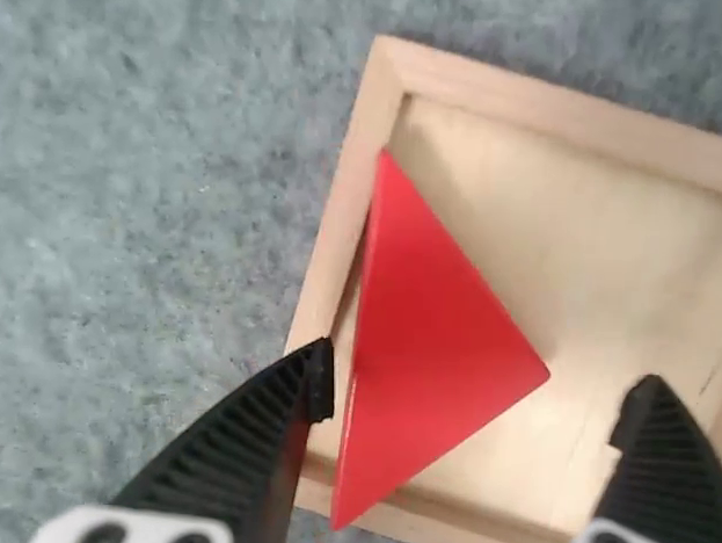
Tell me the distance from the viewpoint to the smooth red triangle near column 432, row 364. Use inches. approximately 4.9 in
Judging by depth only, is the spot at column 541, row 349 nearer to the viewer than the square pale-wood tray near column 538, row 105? no
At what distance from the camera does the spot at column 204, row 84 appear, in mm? approximately 129 mm
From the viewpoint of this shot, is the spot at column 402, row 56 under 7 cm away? no
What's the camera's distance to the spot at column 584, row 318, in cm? approximately 13.4 cm
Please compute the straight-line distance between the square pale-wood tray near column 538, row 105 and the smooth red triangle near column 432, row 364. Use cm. approximately 6.4 cm
